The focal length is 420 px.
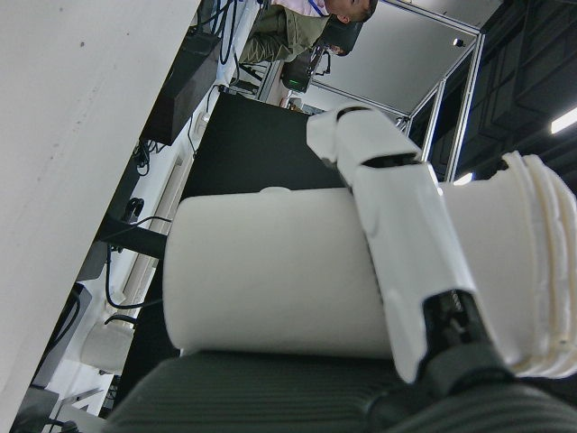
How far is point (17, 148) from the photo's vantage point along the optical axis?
0.864 ft

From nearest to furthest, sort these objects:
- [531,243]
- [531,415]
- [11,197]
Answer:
1. [531,415]
2. [531,243]
3. [11,197]

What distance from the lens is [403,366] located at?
0.092m

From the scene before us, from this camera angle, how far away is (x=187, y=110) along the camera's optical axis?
63.5cm

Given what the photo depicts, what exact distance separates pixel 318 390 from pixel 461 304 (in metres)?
0.038

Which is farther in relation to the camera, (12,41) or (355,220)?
(12,41)

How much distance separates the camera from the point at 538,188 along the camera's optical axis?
0.105m

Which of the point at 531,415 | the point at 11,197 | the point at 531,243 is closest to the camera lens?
the point at 531,415

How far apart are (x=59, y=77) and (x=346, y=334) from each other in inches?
10.86

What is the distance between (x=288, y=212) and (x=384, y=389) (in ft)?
0.165

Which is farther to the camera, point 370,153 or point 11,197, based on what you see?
point 11,197

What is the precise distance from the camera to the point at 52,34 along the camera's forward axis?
261 mm

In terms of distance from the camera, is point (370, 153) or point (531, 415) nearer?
point (531, 415)

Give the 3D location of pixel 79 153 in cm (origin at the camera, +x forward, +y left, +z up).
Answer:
(34.2, 17.2, 5.4)

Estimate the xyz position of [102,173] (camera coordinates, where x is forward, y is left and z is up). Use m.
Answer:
(0.395, 0.177, 0.044)

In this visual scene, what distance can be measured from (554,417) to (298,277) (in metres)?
0.061

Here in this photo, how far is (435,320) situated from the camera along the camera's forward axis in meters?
0.089

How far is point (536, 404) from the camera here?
0.245 feet

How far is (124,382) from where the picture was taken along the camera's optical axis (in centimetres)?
63.6

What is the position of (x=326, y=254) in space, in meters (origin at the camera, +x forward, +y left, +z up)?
(0.107, -0.009, -0.009)

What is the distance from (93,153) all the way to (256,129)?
33.3 centimetres

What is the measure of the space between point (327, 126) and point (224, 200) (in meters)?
0.043

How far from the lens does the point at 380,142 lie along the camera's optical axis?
11.2 cm
